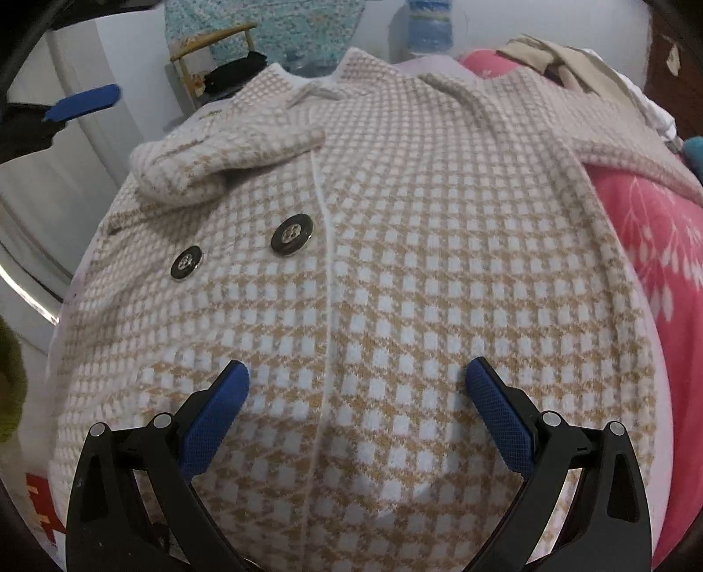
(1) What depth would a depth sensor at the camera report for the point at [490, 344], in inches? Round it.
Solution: About 4 inches.
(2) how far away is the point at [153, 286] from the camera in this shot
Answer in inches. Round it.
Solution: About 5 inches.
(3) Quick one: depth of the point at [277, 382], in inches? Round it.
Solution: About 4 inches.
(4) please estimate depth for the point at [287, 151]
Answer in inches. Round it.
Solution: About 7 inches.
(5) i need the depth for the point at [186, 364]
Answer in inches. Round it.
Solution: About 4 inches.
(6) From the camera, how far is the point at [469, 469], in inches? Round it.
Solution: About 3 inches.
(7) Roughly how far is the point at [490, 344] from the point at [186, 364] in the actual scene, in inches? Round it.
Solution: About 5 inches.
